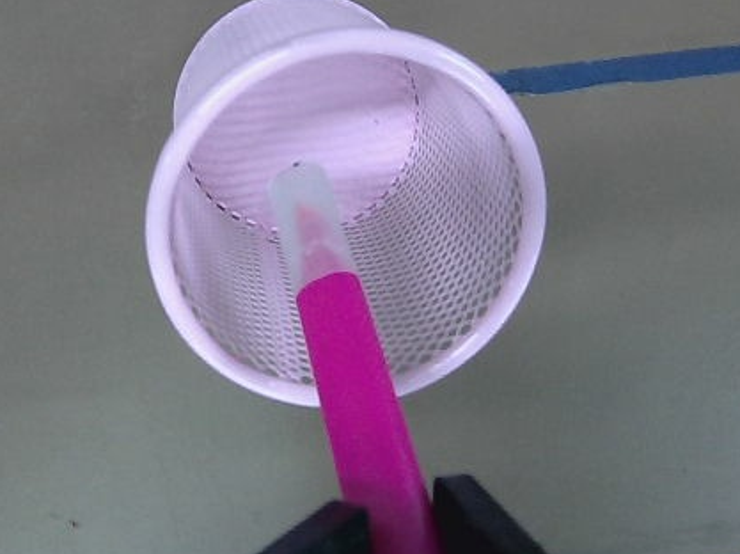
Operator: Would you say the end effector should go up or down, in its camera view, to point directly at the pink pen?
Robot: Up.
